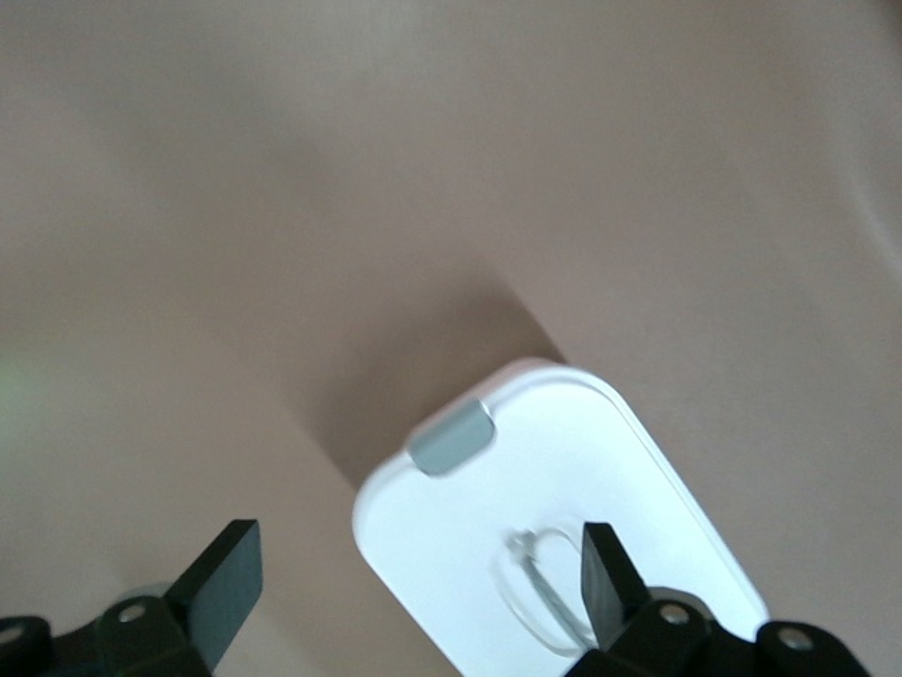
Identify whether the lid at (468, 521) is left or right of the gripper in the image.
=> Easy: right.
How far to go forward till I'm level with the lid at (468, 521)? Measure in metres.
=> Around 0.25 metres to go.
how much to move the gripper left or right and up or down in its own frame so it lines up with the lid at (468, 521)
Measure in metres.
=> Shift 0.02 metres to the right and 0.09 metres down.
